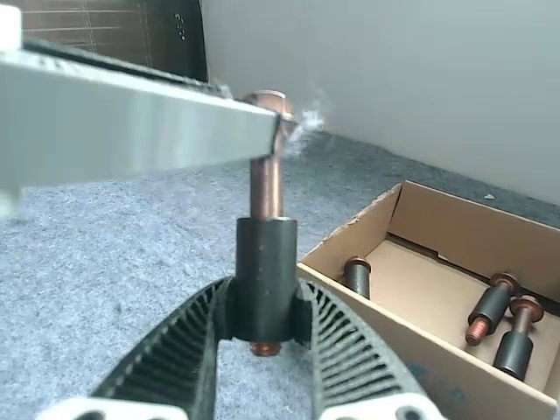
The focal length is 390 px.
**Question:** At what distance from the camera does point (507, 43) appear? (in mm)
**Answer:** 388 millimetres or so.

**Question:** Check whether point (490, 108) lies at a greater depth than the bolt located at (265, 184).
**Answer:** yes

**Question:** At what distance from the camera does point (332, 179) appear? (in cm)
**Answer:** About 46.1 centimetres from the camera.

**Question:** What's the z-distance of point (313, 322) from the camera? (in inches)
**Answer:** Its depth is about 4.0 inches.

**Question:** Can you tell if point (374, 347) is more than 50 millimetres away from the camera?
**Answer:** yes

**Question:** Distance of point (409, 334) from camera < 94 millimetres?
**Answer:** no

